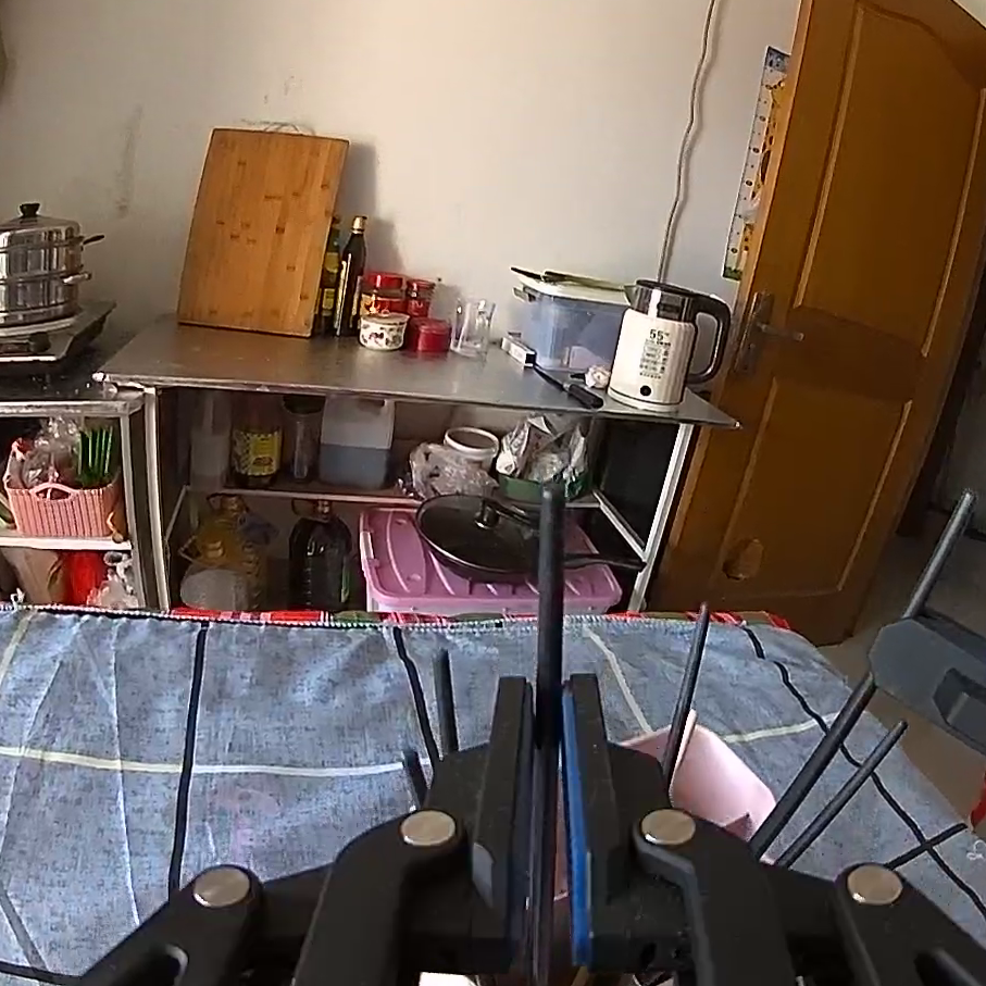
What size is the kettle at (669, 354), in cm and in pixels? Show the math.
True size: about 23.5 cm
Endpoints: (658, 410), (683, 288)
Size in pixels = sqrt((683 - 658)^2 + (410 - 288)^2) = 125 px
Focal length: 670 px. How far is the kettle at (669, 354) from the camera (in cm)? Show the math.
Depth = focal length * true size / size in pixels = 670 * 23.5 / 125 = 126.0 cm
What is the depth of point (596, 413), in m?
1.159
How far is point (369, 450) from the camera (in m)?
1.414
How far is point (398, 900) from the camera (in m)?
0.065
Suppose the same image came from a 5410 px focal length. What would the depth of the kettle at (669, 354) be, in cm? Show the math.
Depth = focal length * true size / size in pixels = 5410 * 23.5 / 125 = 1017.1 cm
